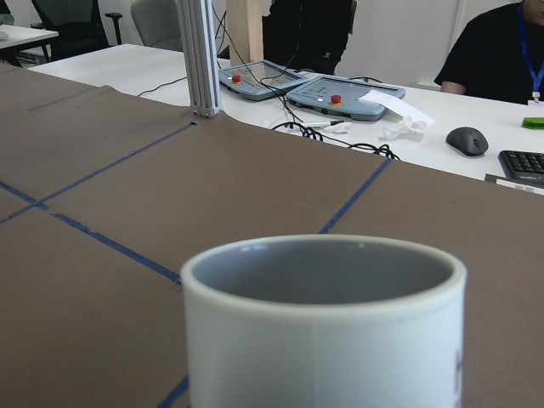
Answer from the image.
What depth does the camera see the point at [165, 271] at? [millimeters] 461 mm, roughly.
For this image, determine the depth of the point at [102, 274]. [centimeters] 46.0 cm or so.
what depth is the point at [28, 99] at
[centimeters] 99.4 cm.
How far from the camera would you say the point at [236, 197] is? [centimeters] I'd estimate 58.9 cm.
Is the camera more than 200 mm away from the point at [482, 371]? Yep
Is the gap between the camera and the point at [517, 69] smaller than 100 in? Yep
